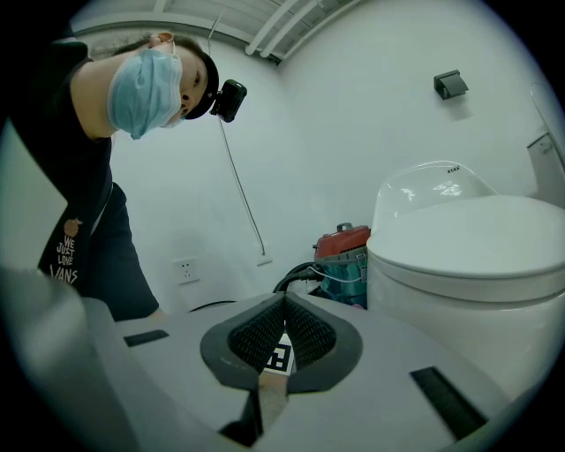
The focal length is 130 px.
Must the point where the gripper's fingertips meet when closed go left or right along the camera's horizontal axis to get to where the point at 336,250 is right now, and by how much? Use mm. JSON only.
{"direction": "right", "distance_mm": 238}

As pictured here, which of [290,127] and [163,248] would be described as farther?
[290,127]

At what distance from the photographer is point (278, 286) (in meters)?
0.602

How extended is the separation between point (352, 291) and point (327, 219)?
60.4 centimetres

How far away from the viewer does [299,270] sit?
0.753 metres

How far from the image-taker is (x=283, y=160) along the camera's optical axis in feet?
2.908

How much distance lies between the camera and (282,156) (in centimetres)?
88.7

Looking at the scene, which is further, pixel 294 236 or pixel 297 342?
pixel 294 236

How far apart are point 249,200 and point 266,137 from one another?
20.24 inches

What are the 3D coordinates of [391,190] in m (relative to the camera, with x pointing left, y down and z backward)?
(-0.402, -0.127, -0.412)

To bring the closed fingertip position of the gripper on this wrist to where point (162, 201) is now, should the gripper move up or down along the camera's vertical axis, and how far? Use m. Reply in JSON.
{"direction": "up", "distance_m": 0.141}

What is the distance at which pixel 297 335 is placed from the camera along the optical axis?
0.083m

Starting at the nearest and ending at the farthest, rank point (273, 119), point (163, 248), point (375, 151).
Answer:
point (163, 248) < point (375, 151) < point (273, 119)

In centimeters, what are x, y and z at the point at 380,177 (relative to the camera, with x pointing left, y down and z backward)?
(-59.5, -28.7, -69.9)

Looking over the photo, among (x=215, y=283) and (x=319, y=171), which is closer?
(x=215, y=283)

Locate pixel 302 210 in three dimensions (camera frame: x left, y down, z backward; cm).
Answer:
(-12.5, -9.2, -89.2)

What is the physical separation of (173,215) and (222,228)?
0.671 ft

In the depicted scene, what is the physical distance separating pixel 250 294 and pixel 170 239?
1.320 ft

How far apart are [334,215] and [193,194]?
89.4 cm

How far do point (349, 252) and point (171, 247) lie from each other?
701mm

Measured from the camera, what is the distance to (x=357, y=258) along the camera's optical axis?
486 mm

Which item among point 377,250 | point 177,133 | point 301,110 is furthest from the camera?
point 301,110

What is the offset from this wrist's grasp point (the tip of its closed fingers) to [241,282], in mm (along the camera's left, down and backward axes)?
(179, 206, -439)

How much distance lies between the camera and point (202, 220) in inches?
19.84

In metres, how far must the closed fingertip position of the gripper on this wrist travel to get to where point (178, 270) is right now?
0.492

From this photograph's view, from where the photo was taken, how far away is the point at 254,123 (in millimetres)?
788

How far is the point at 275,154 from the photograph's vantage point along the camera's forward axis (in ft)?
2.792
